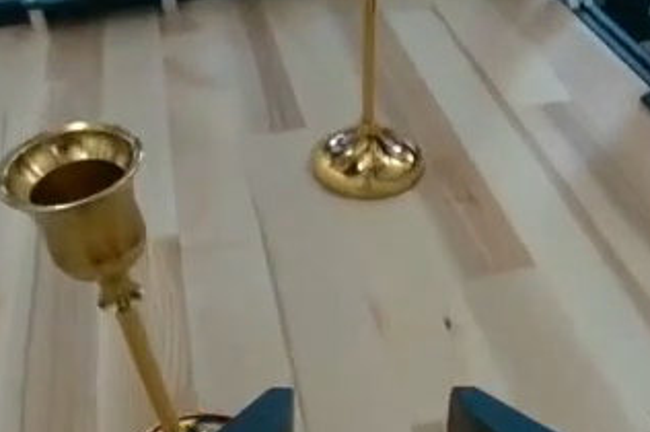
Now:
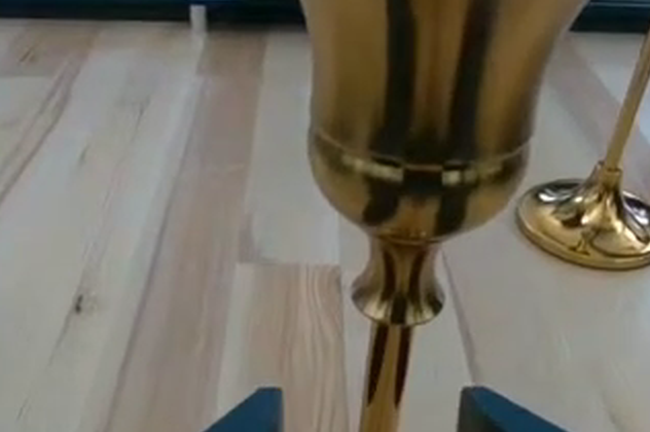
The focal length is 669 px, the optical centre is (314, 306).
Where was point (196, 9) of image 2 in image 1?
[34, 14]
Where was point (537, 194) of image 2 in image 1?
[327, 144]
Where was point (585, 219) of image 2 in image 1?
[359, 164]
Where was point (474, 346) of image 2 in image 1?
[278, 278]
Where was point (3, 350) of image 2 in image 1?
out of view
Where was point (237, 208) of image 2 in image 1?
hidden
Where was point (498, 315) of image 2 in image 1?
[297, 251]
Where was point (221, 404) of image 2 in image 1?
[101, 356]
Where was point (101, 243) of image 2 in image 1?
out of view
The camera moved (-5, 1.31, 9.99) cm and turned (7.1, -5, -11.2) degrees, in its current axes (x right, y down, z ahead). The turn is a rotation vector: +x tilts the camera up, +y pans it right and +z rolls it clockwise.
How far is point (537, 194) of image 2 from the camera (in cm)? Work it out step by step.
In image 1: (327, 144)
Lens distortion: small
Corrected for the turn = (327, 144) rotated by (-7.1, 5, 11.2) degrees = (407, 239)
Shift in x = 407 - 537 = -130 px
Pixels from centre = 407 - 314 = 93 px
Depth = (focal length · move right - pixels from centre · move ahead) / shift = (669 · (-5) - 93 · 9.99) / (-130) = (-3345 - 929.07) / (-130) = -4274.07 / (-130) = 32.9 cm
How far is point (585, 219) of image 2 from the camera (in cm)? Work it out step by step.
In image 1: (359, 164)
Lens distortion: small
Corrected for the turn = (359, 164) rotated by (-7.1, 5, 11.2) degrees = (435, 264)
Shift in x = 435 - 585 = -150 px
Pixels from centre = 435 - 314 = 121 px
Depth = (focal length · move right - pixels from centre · move ahead) / shift = (669 · (-5) - 121 · 9.99) / (-150) = (-3345 - 1208.79) / (-150) = -4553.79 / (-150) = 30.4 cm
